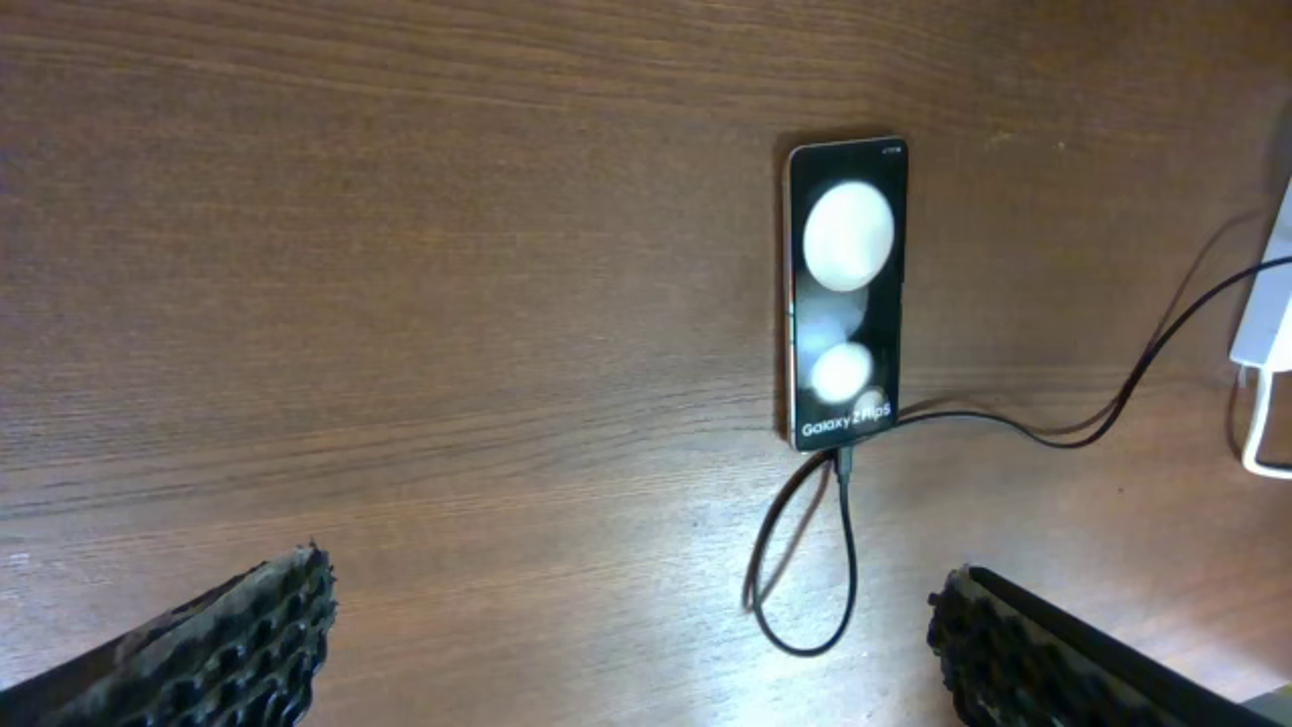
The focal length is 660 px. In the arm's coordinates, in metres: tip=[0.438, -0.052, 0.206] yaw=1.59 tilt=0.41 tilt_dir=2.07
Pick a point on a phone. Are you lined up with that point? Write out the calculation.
Phone: pixel (844, 174)
Where the gripper would land: (469, 317)
Error right in the image ≈ 0.183 m
Error up in the image ≈ 0.062 m
Image right, in the arm's axes = (cos(yaw), sin(yaw)) = (cos(1.59), sin(1.59)) = (-0.019, 1.000)
Image up, in the arm's axes = (-sin(yaw), cos(yaw)) = (-1.000, -0.019)
Move = error right × image right + error up × image up = 0.183 × (-0.019, 1.000) + 0.062 × (-1.000, -0.019) = (-0.065, 0.182) m
New position = tip + move = (0.438, -0.052) + (-0.065, 0.182) = (0.373, 0.130) m
Length of the move = √((-0.065)² + 0.182²) = 0.193 m
Lined up (within 0.02 m)? 0.193 ≥ 0.02, so no
